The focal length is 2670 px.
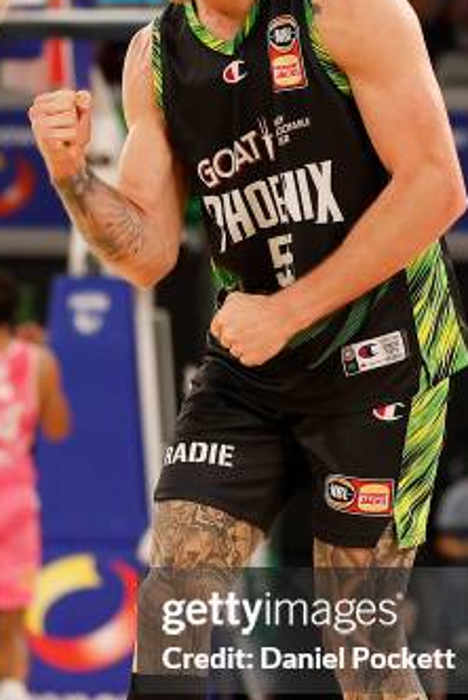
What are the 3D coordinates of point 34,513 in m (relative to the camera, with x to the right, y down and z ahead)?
(-0.89, 0.73, 11.96)

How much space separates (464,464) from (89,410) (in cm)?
300

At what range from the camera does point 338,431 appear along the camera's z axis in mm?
5322

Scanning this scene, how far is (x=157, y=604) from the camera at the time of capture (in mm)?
5228

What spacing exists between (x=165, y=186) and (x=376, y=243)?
53cm

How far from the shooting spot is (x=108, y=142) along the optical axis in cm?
1261

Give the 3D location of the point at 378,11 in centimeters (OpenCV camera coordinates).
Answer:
(28, -66, 519)

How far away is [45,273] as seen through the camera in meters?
16.7

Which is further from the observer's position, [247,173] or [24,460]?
[24,460]

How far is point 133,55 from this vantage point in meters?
5.54

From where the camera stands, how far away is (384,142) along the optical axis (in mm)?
5214

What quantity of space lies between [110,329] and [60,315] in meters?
0.27

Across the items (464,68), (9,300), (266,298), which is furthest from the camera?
(464,68)

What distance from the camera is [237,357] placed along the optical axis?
17.1ft

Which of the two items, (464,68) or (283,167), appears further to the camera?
(464,68)

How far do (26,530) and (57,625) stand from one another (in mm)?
862

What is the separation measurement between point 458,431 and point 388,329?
442 inches

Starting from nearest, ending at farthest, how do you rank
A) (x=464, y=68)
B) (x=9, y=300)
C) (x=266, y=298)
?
(x=266, y=298)
(x=9, y=300)
(x=464, y=68)

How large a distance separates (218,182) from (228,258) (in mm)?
154

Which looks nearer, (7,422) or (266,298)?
(266,298)

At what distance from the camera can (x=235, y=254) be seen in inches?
211

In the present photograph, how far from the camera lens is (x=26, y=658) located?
1245cm

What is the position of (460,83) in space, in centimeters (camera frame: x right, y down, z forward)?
(137, -161, 1620)
